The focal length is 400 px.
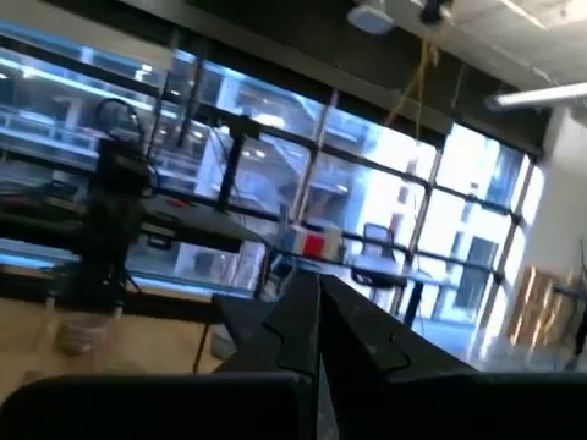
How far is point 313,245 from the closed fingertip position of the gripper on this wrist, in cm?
255.2

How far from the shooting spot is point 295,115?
326.5 centimetres

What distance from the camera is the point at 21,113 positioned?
8.672 ft

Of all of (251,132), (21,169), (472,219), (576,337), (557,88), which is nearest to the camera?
(251,132)

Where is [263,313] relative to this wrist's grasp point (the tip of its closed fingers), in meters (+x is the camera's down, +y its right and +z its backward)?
(0.095, -0.045, -0.375)

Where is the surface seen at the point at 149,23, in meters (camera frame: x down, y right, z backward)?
(-1.371, -1.005, -2.752)

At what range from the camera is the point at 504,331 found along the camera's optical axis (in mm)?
4131

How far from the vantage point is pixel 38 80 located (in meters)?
2.647

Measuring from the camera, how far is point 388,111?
3.428 metres

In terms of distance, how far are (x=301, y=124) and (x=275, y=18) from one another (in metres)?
0.807

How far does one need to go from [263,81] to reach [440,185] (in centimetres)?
193.3

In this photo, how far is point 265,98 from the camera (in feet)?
10.373

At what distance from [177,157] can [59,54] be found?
102.9 cm

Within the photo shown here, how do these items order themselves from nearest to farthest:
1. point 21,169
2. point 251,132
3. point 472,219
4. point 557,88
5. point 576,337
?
1. point 251,132
2. point 21,169
3. point 557,88
4. point 576,337
5. point 472,219

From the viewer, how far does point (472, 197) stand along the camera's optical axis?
393.6 cm

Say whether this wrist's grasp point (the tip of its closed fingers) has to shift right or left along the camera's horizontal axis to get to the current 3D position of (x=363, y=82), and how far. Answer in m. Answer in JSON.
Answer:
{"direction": "right", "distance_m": 0.562}

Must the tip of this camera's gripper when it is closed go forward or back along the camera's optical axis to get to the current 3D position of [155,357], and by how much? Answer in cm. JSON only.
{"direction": "forward", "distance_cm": 47.6}

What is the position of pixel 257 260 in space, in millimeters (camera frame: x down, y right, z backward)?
(331, -293, -3227)

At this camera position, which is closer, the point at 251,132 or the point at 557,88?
the point at 251,132

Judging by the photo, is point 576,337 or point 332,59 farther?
point 576,337

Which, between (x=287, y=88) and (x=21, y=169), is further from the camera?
(x=287, y=88)

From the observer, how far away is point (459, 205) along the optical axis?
3.907 m

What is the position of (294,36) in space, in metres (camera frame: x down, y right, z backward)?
(-1.388, 0.003, -3.000)

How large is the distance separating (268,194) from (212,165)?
53.9cm

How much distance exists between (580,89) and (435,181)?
1.284 meters

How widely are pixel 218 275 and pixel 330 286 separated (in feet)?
10.725

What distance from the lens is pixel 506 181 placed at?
158.95 inches
